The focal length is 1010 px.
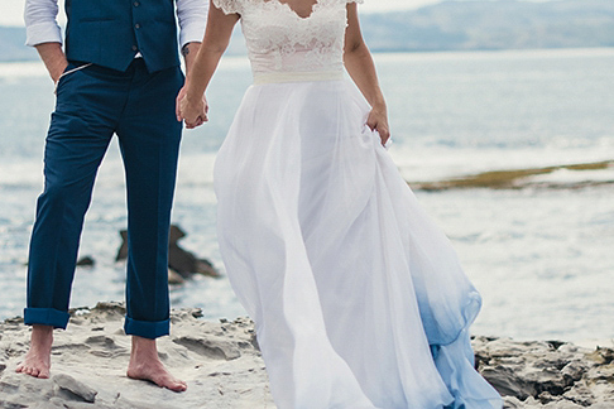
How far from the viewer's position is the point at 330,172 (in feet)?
14.2

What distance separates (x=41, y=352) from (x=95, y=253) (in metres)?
15.1

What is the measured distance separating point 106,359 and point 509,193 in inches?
913

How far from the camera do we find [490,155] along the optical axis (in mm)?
42661

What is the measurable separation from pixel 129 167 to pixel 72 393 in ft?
4.03

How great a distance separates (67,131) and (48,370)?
1.14m

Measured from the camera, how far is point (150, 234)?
526 cm

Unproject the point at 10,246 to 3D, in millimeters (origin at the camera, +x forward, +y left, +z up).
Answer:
(21067, 6256, -887)

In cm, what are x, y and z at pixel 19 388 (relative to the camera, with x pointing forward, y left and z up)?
(448, 127, -81)

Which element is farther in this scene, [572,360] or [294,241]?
[572,360]

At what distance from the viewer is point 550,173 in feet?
105

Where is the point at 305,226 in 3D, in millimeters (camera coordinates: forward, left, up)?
(4327, 13, -88)

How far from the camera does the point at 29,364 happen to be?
479cm

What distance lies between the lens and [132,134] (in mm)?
5072

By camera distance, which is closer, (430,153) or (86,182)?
(86,182)

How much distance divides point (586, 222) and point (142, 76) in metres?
18.3

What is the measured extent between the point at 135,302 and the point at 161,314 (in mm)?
156

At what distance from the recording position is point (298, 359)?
12.9 ft

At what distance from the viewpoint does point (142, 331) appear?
5409 millimetres

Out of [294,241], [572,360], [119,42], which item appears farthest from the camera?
[572,360]

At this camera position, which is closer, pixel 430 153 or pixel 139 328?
pixel 139 328

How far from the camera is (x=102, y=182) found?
34.2 metres

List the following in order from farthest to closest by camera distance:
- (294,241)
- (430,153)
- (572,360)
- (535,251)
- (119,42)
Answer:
(430,153), (535,251), (572,360), (119,42), (294,241)
